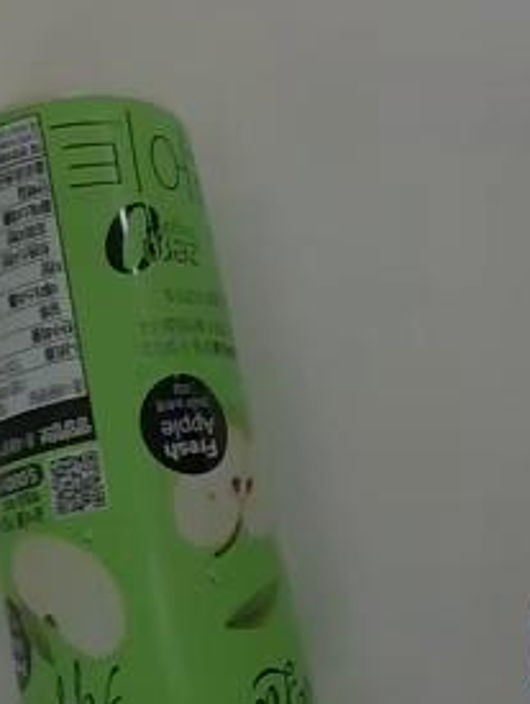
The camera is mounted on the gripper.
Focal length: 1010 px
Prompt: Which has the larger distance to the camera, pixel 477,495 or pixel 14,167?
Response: Pixel 477,495

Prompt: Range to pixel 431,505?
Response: 25.3 centimeters

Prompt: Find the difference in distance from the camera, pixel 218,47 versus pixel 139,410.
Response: 7.9 centimeters

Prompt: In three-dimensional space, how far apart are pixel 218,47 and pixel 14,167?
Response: 9.3 centimeters

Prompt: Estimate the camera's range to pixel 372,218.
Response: 26.8 centimeters

